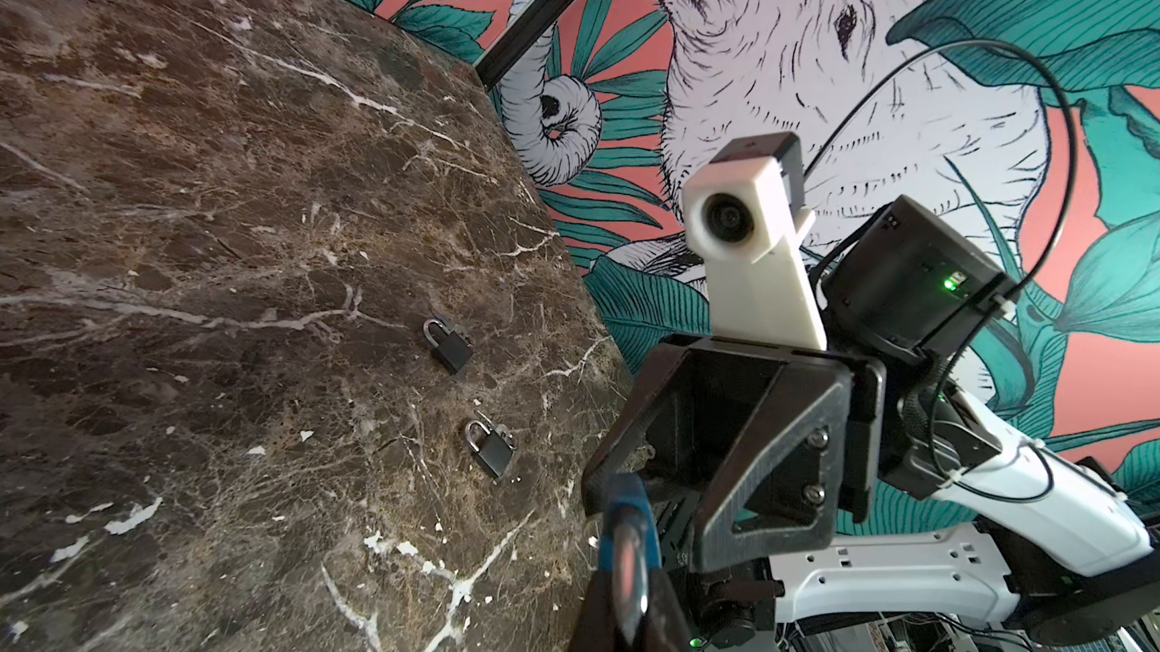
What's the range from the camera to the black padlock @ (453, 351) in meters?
0.421 metres.
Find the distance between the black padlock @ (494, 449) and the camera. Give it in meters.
0.408 metres.
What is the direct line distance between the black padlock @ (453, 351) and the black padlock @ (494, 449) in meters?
0.093 metres.
